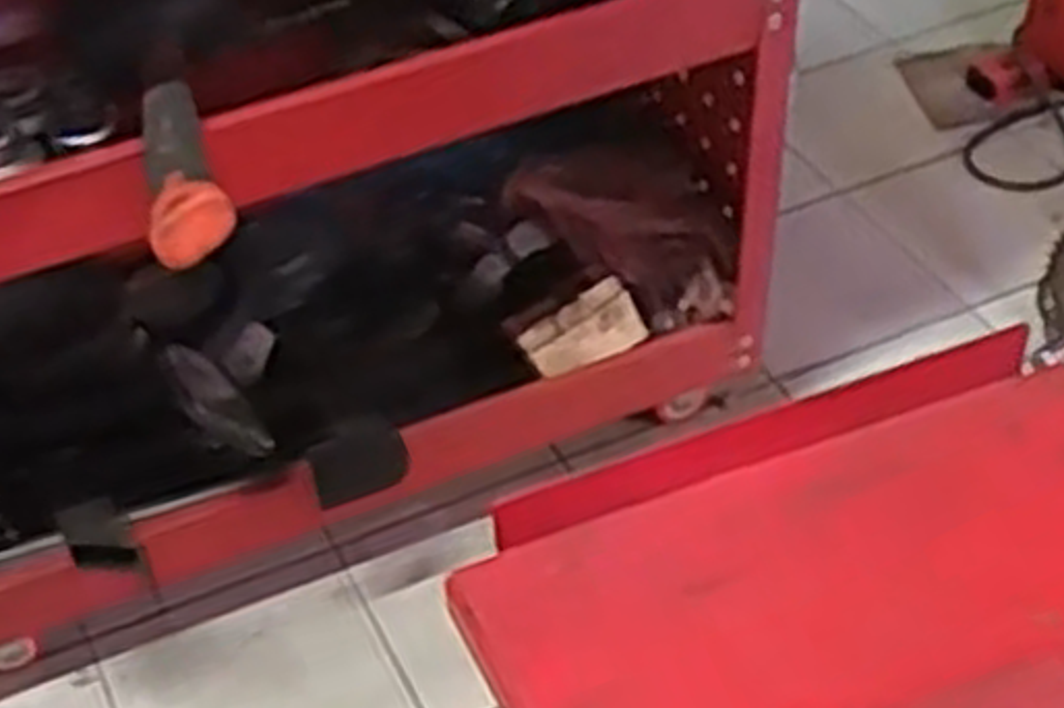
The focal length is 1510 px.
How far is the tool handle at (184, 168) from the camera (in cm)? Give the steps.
Opposite edges: (182, 80), (192, 268)
Actual size: about 10.1 cm
Apparent size = sqrt((192 - 182)^2 + (268 - 80)^2) = 188 px
Distance from the camera = focal length * actual size / apparent size = 1510 * 10.1 / 188 = 81.1 cm
